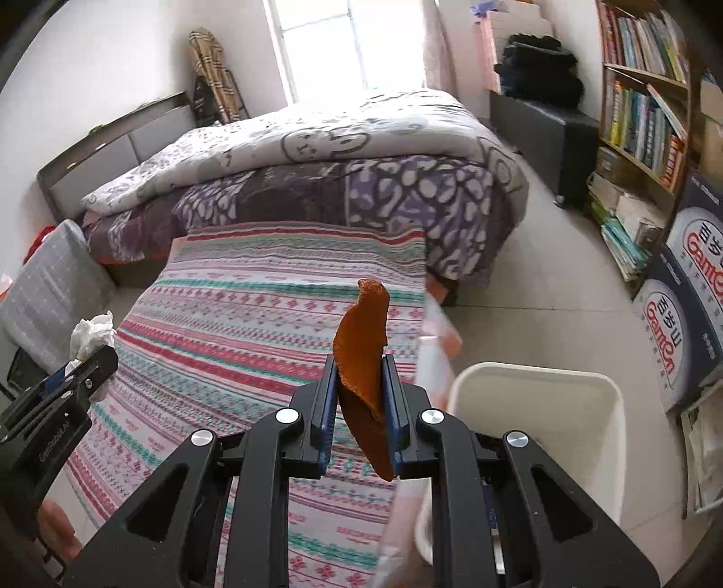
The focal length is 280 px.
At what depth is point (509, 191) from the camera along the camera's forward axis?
1.641 ft

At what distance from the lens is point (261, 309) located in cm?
39.6

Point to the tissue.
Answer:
(93, 335)

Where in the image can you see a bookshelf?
(646, 104)

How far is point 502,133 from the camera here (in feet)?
5.193

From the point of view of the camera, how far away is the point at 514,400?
284 millimetres

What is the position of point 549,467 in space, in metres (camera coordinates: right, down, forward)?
(0.047, 0.043, 0.048)

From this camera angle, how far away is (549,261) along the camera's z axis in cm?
74.0

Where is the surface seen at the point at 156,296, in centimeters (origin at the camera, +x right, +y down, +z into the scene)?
(-43.4, 0.1, 47.2)

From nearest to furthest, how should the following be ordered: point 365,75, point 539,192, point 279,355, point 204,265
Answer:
point 279,355
point 204,265
point 539,192
point 365,75

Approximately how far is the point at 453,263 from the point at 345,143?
332 millimetres

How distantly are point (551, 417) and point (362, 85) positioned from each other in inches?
105.35

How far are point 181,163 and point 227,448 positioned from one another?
3.147 ft

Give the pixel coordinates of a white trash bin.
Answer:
[538,434]

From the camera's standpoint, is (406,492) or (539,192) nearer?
(406,492)

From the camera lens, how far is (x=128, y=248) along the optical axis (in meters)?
0.777

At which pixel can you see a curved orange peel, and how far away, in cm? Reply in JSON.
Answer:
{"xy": [364, 344], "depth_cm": 11.4}

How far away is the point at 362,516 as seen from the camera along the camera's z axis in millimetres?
196

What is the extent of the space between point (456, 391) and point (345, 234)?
346mm

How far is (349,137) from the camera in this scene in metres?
0.524

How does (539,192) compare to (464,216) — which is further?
(539,192)
